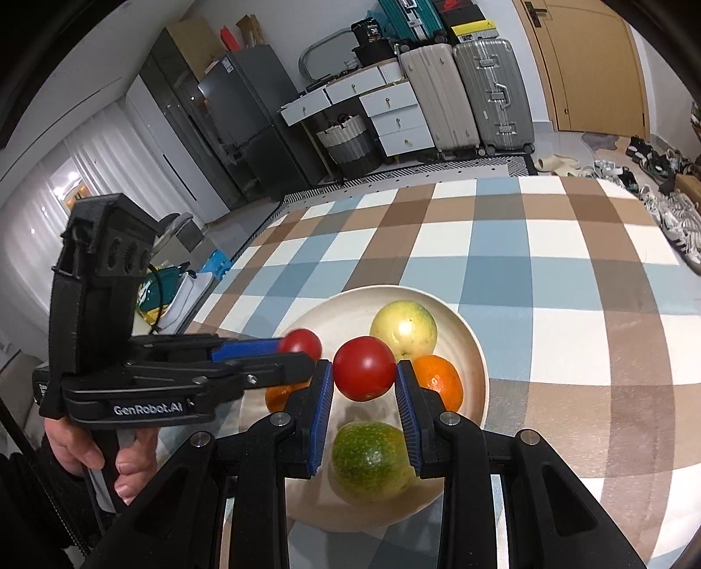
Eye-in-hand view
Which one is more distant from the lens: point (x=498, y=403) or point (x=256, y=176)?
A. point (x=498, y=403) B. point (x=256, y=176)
B
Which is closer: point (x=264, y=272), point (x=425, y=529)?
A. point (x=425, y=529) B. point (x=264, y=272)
A
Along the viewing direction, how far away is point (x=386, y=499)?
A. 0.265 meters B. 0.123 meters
B
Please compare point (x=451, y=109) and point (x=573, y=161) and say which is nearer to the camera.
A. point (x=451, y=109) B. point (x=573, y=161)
B
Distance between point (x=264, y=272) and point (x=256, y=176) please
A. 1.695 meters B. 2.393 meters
B
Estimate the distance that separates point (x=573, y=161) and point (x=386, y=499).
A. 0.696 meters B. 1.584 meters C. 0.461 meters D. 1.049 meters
B
